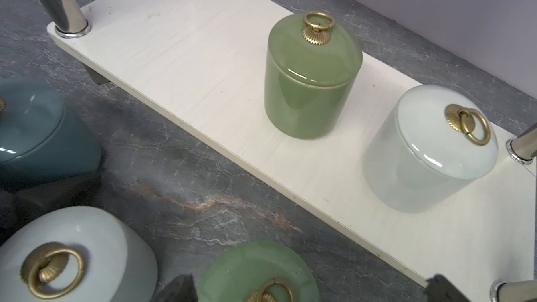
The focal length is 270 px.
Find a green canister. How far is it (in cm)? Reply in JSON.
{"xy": [314, 50], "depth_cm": 19.5}
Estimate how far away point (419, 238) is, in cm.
22.8
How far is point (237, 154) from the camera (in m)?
0.23
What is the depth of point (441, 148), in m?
0.17
